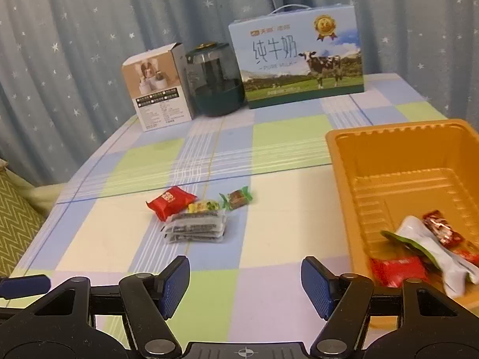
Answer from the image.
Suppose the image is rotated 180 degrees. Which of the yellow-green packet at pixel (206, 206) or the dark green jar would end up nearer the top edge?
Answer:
the yellow-green packet
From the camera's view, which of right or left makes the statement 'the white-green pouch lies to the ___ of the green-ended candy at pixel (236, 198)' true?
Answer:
right
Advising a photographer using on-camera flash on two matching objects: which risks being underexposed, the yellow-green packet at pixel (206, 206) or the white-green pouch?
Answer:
the yellow-green packet
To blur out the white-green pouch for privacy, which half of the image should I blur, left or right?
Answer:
right
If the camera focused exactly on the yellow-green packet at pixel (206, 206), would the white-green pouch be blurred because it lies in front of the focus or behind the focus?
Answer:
in front of the focus
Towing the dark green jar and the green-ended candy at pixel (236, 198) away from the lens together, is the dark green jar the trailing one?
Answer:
no
